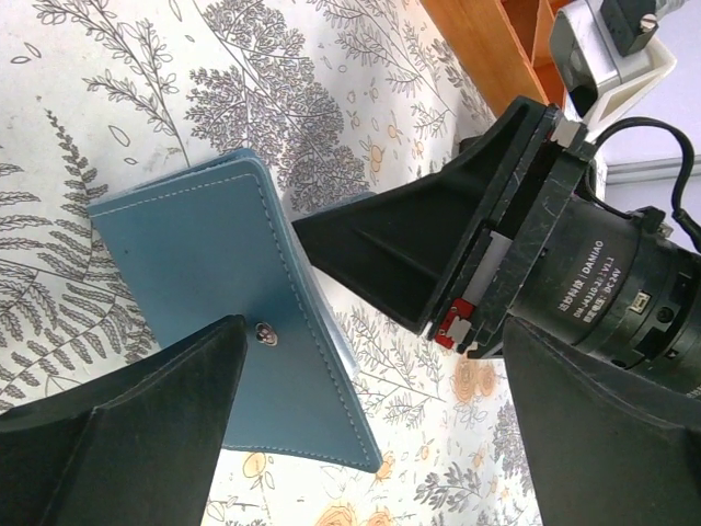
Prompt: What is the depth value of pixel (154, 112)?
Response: Close to 18.5 centimetres.

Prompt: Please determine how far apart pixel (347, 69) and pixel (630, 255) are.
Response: approx 18.3 centimetres

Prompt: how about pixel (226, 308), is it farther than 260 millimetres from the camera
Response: no

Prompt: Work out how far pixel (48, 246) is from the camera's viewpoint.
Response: The depth is 15.7 centimetres.

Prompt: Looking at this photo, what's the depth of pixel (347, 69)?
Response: That's 27.1 centimetres.

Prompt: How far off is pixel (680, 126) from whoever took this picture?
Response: That's 68.2 centimetres.

